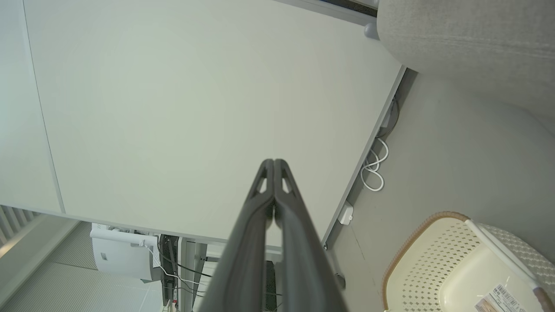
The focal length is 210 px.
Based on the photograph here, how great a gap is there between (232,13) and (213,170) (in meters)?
0.525

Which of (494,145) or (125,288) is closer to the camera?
(494,145)

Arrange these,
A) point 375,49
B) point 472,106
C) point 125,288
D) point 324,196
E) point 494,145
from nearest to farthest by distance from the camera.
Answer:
point 494,145 → point 472,106 → point 375,49 → point 324,196 → point 125,288

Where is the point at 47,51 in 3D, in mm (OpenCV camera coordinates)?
(-683, -313, 593)

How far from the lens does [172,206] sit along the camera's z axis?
2.907ft

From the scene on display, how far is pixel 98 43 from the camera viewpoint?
0.593 meters

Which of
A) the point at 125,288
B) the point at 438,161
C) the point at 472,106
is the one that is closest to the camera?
the point at 472,106

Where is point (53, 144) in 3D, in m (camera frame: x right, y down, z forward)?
(-0.803, -0.039, 0.735)

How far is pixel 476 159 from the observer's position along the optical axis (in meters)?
0.471

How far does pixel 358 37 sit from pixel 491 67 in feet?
1.708

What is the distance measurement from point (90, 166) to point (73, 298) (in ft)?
8.018

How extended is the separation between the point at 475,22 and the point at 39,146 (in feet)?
3.896

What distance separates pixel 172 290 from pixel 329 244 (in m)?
1.031

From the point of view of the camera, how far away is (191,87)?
669mm

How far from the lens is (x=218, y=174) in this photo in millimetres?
824

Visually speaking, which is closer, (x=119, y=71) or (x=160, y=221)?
(x=119, y=71)

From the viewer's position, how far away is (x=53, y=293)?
6.689ft

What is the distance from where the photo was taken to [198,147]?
76.8 centimetres

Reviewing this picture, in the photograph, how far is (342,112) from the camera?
2.398ft

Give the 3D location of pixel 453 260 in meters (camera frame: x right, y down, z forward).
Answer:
(0.388, 0.229, 0.444)

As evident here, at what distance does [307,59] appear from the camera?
2.123 ft

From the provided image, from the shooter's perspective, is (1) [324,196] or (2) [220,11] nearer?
(2) [220,11]

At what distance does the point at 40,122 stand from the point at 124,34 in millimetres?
460
